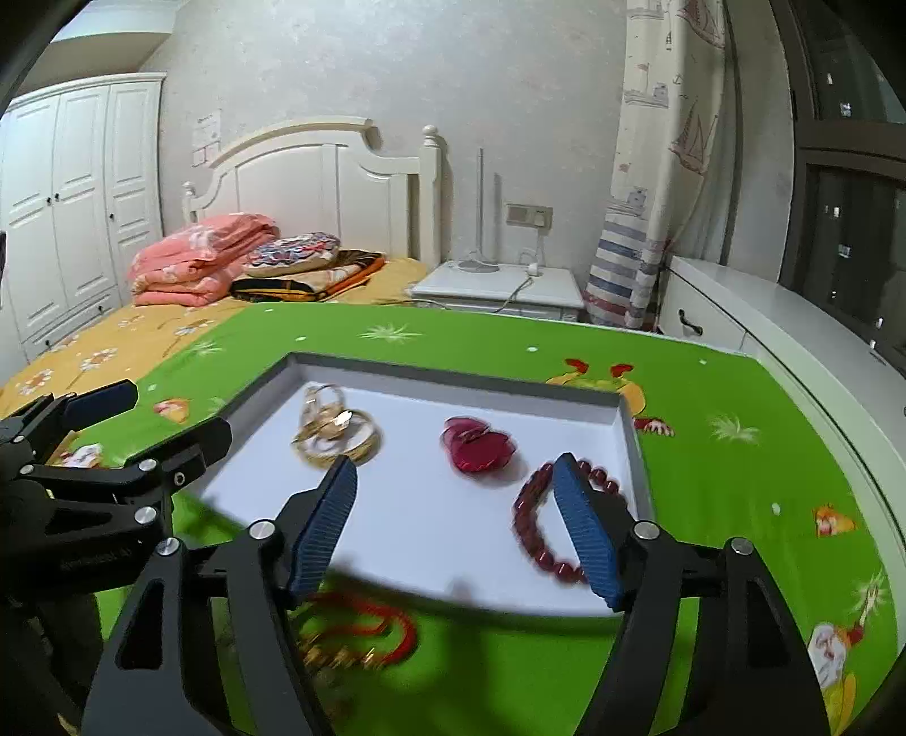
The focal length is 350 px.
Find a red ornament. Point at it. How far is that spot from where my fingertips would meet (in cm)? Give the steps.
Where the fingertips would meet: at (458, 470), depth ≈ 12.9 cm
Red ornament: at (476, 448), depth ≈ 21.1 cm
Ahead = object depth - fingertip depth = 21.1 - 12.9 = 8.2 cm
Right of the fingertips ≈ 1.2 cm
Down from the fingertips ≈ 0.9 cm
Total distance = √(ahead² + right² + down²) = √(8.2² + 1.2² + 0.9²) = 8.3 cm
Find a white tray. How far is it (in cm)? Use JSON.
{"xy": [429, 530], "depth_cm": 18.1}
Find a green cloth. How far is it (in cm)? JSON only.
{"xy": [479, 673], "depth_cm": 11.2}
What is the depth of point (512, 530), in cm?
17.9
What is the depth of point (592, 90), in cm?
90.4
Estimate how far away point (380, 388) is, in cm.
28.9
